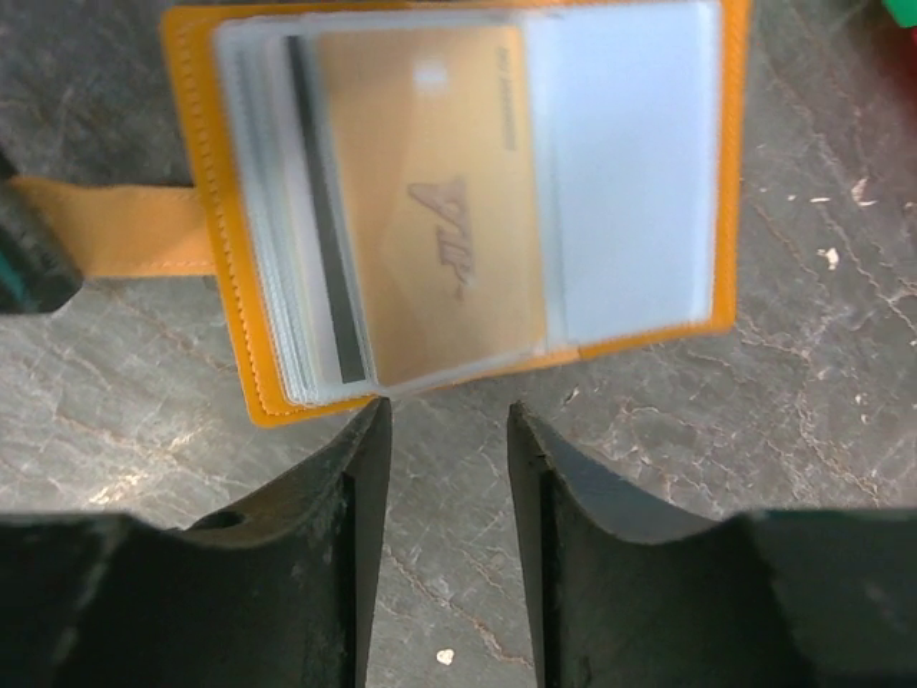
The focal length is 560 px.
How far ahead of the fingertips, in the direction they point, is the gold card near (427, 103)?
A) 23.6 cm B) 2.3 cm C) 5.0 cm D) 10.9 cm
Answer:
C) 5.0 cm
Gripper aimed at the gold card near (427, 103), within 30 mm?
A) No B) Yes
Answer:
A) No
